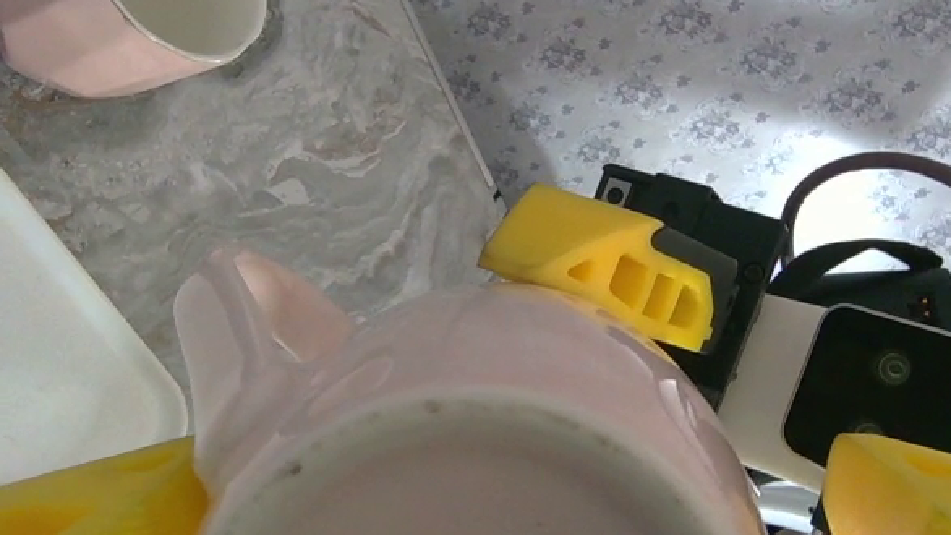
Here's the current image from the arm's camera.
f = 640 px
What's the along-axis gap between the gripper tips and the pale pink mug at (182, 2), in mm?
About 257 millimetres.
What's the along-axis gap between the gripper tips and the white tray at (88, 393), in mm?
About 179 millimetres.
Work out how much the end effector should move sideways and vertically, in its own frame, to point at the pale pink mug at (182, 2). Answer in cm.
It's 17.4 centimetres left and 4.0 centimetres up.
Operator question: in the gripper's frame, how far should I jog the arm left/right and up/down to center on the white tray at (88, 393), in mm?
Shift 224 millimetres left and 138 millimetres down.
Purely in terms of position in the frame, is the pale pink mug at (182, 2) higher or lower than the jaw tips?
In the frame, the pale pink mug at (182, 2) appears higher than the jaw tips.
